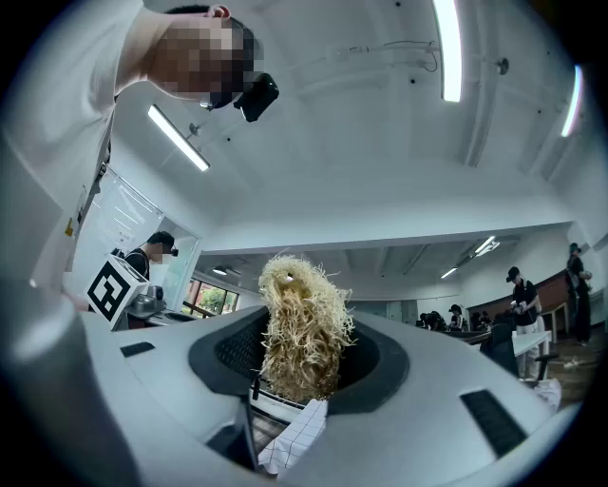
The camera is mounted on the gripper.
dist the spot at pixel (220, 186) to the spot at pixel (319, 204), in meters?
2.568m or so.
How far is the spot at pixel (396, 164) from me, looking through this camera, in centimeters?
200.5cm.
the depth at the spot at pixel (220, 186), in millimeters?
The spot at pixel (220, 186) sits about 3163mm away.
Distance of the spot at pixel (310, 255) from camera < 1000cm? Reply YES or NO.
YES
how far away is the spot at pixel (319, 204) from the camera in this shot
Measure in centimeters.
That's 224.4cm.
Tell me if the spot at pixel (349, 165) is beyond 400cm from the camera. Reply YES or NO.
NO
